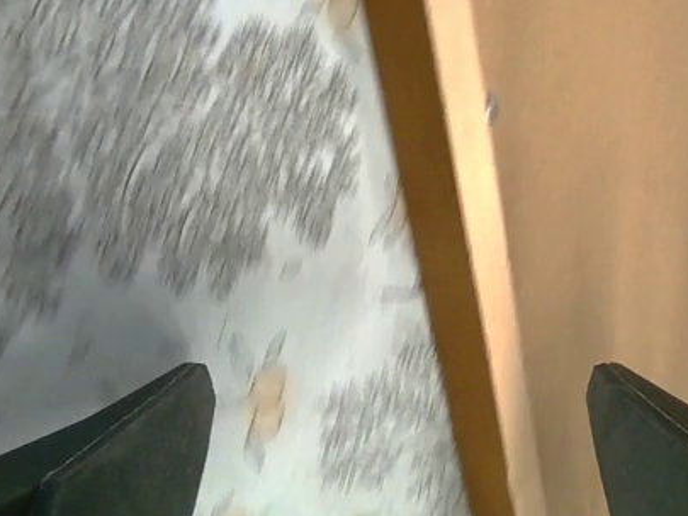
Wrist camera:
**Which one is closer up, pixel <673, 454> or pixel <439, 342>?**
pixel <673, 454>

**Is pixel <648, 182> nearer than 45cm to the camera or not?**
yes

**How far off is pixel <191, 280> from pixel <648, 182> in cm?**
about 18.6cm

**How far back from pixel <123, 207> is pixel <252, 321> along the optical axis in cm?**
about 2.4cm

**How far does pixel <276, 374> lie from the point of view of this shot in cm?**
about 17.3cm

**what's the real distance pixel <439, 342> to pixel <123, 207>
Use cm.**
about 10.2cm

**camera to pixel <191, 280> distance pls
Use cm.**
about 15.4cm

**Please give distance of pixel <673, 454> from pixel <276, 374>. Use cm.**
about 9.7cm

